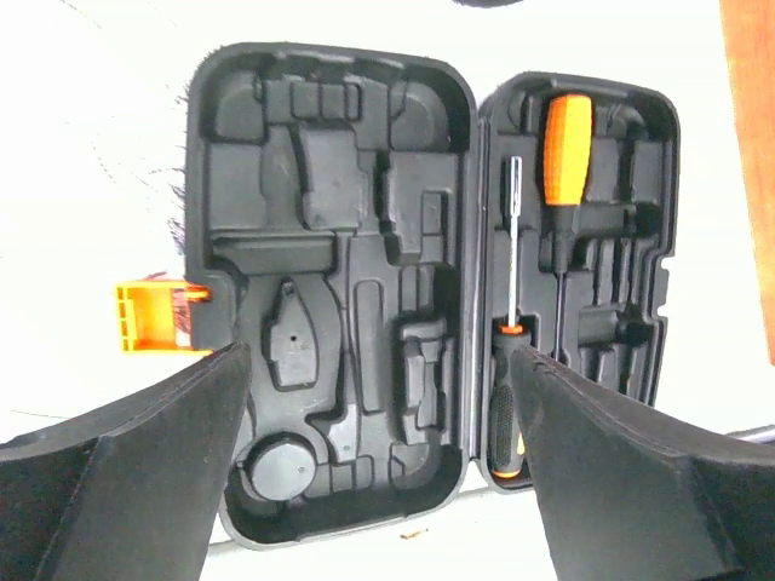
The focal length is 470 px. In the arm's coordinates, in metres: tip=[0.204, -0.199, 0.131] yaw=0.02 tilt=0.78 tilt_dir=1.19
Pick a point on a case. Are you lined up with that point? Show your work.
Case: at (348, 247)
Spot straight below the gripper: (307, 299)
Gap right in the image ~ 0.024 m
Gap up in the image ~ 0.027 m
Image right, in the arm's axes = (cos(yaw), sin(yaw)) = (cos(0.02), sin(0.02)) = (1.000, 0.020)
Image up, in the arm's axes = (-sin(yaw), cos(yaw)) = (-0.020, 1.000)
Move = gap right * image right + gap up * image up = 0.024 * (1.000, 0.020) + 0.027 * (-0.020, 1.000) = (0.023, 0.027) m
Goal = tip + move = (0.204, -0.199) + (0.023, 0.027) = (0.227, -0.172) m
Distance to move = sqrt(0.023**2 + 0.027**2) = 0.035 m
Lined up (within 0.02 m)? 0.035 >= 0.02, so no
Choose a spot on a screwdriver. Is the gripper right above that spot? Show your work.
Screwdriver: at (506, 447)
Spot straight below the gripper: (307, 299)
Gap right in the image ~ 0.118 m
Gap up in the image ~ -0.098 m
Image right, in the arm's axes = (cos(yaw), sin(yaw)) = (cos(0.02), sin(0.02)) = (1.000, 0.020)
Image up, in the arm's axes = (-sin(yaw), cos(yaw)) = (-0.020, 1.000)
Move = gap right * image right + gap up * image up = 0.118 * (1.000, 0.020) + (-0.098) * (-0.020, 1.000) = (0.120, -0.096) m
Goal = tip + move = (0.204, -0.199) + (0.120, -0.096) = (0.324, -0.295) m
Distance to move = sqrt(0.120**2 + (-0.096)**2) = 0.154 m
Lined up (within 0.02 m)? 0.154 >= 0.02, so no
